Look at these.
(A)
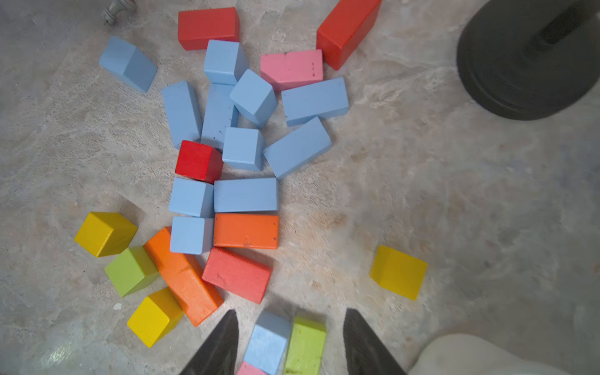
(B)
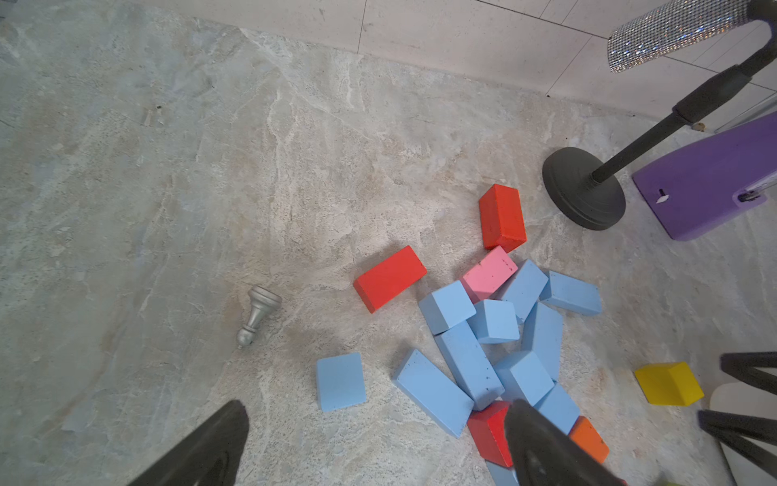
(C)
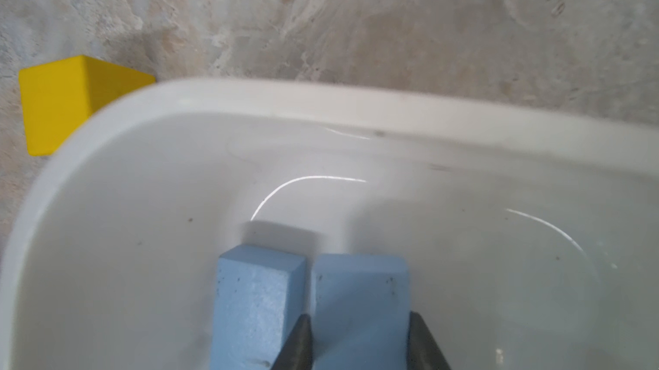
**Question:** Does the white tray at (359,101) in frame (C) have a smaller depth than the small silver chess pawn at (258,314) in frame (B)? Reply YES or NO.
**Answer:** YES

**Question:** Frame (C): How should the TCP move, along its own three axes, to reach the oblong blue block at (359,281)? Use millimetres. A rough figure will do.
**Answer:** 0 to the left / 22 up / 3 back

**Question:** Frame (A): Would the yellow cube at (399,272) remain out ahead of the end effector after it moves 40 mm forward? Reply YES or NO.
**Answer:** YES

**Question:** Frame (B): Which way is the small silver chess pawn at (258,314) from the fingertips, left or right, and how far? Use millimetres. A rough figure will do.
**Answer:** 84 to the left

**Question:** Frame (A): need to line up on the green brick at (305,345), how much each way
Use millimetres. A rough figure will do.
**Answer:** 12 to the right / 104 down

